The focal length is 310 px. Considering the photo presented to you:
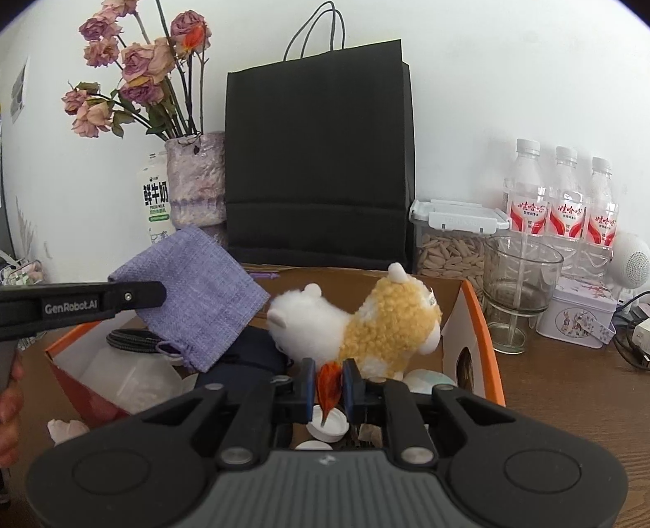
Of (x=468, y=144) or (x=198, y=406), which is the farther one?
(x=468, y=144)

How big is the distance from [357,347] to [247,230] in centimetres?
27.2

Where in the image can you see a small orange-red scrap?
[329, 383]

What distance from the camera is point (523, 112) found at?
330 mm

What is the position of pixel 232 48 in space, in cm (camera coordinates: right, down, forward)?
(-17.0, -40.3, 44.7)

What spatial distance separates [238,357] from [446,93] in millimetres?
422

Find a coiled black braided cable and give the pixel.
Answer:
[133, 340]

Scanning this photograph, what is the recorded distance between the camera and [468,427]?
0.193 feet

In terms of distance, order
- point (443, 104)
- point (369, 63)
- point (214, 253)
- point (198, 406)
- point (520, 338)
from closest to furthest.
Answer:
point (198, 406) → point (214, 253) → point (520, 338) → point (369, 63) → point (443, 104)

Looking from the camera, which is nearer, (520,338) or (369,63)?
(520,338)

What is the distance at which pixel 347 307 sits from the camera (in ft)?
1.069

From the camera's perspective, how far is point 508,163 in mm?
365

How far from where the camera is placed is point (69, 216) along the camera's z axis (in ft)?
2.802

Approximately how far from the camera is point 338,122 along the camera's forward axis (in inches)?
13.12

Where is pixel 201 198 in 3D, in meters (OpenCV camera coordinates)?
(-0.188, -0.103, 0.437)

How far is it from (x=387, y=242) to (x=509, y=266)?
0.471 ft

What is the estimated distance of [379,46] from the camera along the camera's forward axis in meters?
0.278

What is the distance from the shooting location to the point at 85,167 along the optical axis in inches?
28.56

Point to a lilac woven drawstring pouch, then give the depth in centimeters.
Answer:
[195,300], 22.2 centimeters

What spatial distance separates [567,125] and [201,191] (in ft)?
1.822
